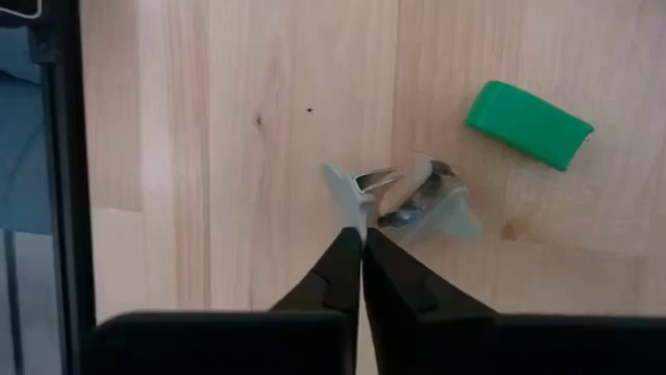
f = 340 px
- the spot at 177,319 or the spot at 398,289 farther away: the spot at 398,289
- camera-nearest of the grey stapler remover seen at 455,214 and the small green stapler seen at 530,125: the small green stapler
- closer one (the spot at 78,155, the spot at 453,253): the spot at 453,253
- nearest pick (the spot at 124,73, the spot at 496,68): the spot at 496,68
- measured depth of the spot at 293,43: 146 mm
